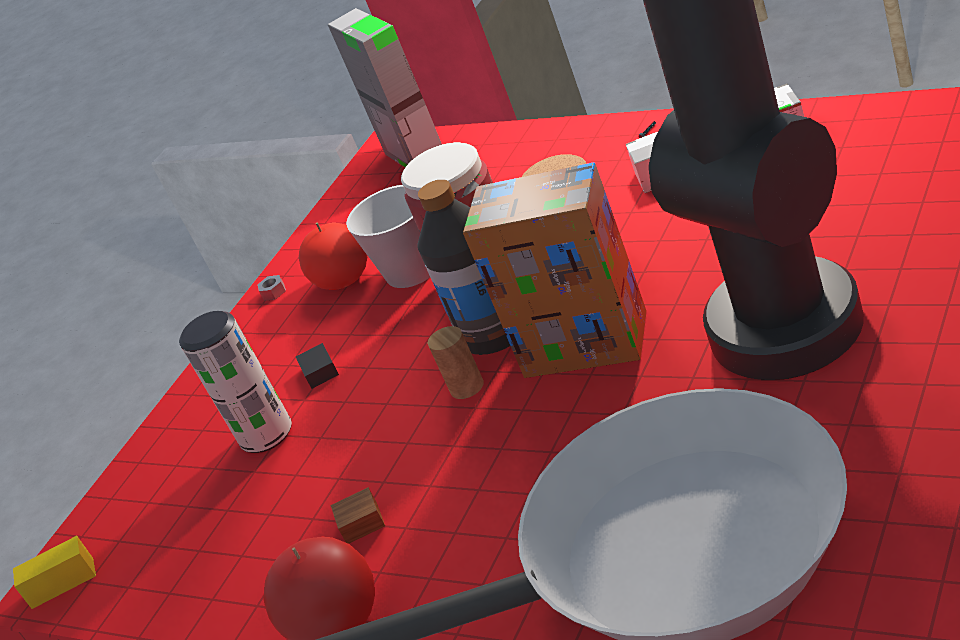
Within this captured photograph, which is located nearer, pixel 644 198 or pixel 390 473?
pixel 390 473

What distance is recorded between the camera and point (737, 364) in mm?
1160

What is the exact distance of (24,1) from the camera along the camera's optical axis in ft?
18.29

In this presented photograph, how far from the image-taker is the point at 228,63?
14.217ft

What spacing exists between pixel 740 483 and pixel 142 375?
221.2cm

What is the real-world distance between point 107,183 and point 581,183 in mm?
2994

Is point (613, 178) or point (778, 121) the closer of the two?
point (778, 121)

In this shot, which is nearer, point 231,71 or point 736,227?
point 736,227

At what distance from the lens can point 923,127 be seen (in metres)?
1.36

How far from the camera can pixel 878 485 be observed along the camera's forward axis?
102.9 centimetres

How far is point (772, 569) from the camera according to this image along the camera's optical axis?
996 mm

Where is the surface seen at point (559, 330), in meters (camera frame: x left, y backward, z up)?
(-0.068, -1.226, -0.009)

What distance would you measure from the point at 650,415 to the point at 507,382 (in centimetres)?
19.1

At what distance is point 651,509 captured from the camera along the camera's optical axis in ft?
3.55

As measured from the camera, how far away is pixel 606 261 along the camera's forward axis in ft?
3.85

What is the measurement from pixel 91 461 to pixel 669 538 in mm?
2059

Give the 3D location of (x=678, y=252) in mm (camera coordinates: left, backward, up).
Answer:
(-187, -1339, 63)
